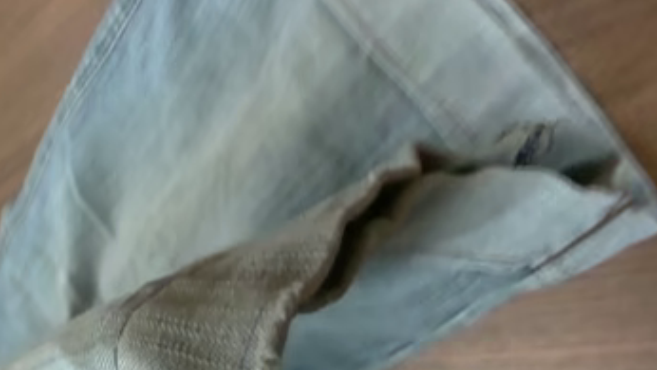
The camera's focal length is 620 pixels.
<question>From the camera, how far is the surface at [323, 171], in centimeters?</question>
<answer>23.7 centimeters</answer>
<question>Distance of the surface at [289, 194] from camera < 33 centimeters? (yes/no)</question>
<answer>yes</answer>
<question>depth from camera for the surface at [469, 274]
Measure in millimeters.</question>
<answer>209 millimeters</answer>
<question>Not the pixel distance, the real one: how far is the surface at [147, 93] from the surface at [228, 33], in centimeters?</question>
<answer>5.9 centimeters</answer>
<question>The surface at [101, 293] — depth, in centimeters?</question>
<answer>33.1 centimeters</answer>
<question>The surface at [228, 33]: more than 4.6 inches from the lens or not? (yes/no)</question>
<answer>yes</answer>
